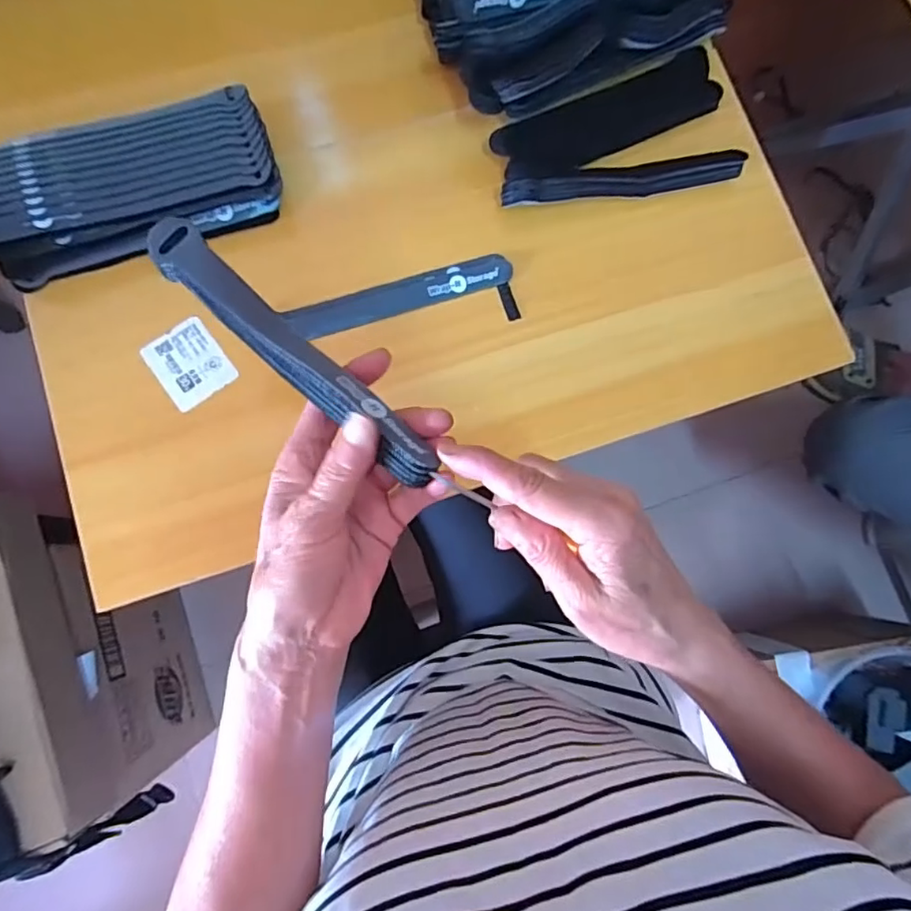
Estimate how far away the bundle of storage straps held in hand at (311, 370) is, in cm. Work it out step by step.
Edges: (153, 226), (428, 482)
Physical span ≈ 18.7 cm
Apparent span = sqrt((428 - 153)^2 + (482 - 226)^2) = 376 px
Focal length ≈ 580 px
Depth = focal length * physical span / apparent span = 580 * 18.7 / 376 = 28.8 cm
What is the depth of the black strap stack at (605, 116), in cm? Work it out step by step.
Edges: (492, 151), (708, 63)
Physical span ≈ 19.1 cm
Apparent span = sqrt((708 - 492)^2 + (151 - 63)^2) = 233 px
Depth = focal length * physical span / apparent span = 580 * 19.1 / 233 = 47.5 cm
